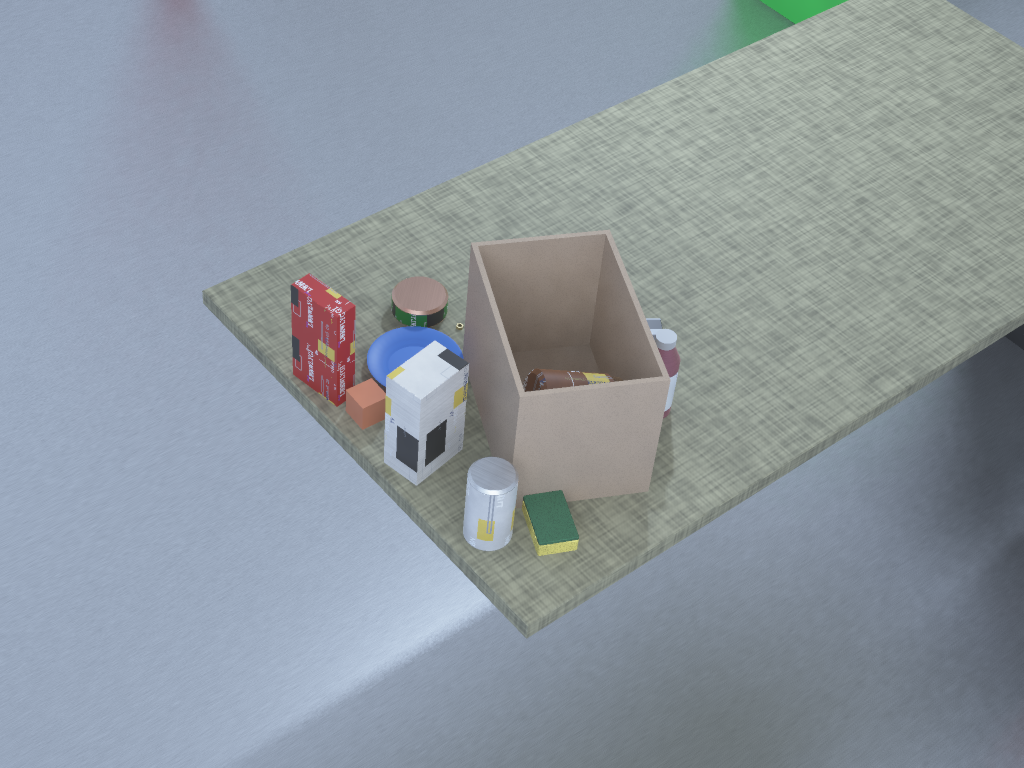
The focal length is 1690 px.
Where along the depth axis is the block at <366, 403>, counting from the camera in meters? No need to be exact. 2.4 metres
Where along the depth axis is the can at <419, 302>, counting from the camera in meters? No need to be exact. 2.5 metres
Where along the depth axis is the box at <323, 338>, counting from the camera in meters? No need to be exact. 2.3 metres
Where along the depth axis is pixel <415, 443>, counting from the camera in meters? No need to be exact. 2.3 metres
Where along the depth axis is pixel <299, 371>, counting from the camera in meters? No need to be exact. 2.4 metres
